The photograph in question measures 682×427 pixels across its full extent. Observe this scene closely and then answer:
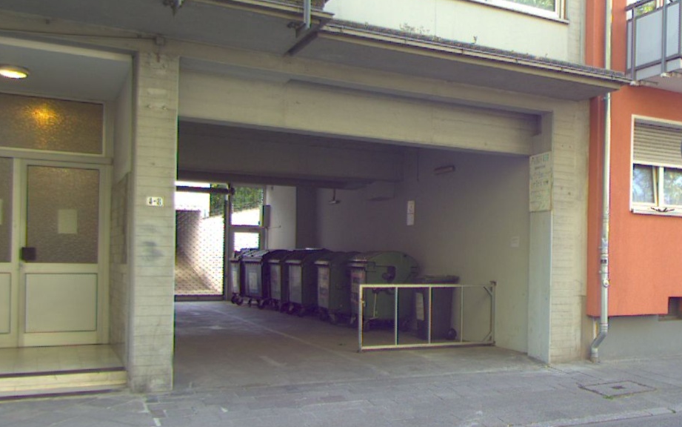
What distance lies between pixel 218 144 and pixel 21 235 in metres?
4.27

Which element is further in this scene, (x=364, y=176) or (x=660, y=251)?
(x=364, y=176)

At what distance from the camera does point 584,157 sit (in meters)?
9.93

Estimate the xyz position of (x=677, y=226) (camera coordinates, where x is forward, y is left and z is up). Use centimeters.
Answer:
(1035, -507, -17)

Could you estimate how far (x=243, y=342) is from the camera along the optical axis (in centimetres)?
1102

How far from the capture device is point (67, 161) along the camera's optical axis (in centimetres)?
1009

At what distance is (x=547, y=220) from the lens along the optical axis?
31.8ft

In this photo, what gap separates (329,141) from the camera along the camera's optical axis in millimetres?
14175

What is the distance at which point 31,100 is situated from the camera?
9964 mm

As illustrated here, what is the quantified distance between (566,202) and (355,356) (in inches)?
139

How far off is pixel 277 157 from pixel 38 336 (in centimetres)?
533

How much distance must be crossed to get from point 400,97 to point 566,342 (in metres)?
3.92

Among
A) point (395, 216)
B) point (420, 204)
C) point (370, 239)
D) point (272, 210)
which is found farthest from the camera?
point (272, 210)

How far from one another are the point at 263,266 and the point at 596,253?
34.3 feet

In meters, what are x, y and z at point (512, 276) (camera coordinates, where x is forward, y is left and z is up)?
(10.75, -2.59, -0.91)

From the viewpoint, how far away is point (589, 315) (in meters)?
9.85

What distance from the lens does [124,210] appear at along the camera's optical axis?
26.8ft

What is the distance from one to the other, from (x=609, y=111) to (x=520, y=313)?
3105 mm

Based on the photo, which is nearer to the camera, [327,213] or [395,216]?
[395,216]

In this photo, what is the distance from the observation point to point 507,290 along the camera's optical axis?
10875 millimetres

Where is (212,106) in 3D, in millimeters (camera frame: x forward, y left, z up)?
(8778, 1418, 1161)

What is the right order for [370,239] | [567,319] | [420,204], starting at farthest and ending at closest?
[370,239]
[420,204]
[567,319]

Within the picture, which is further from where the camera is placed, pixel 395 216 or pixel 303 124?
pixel 395 216
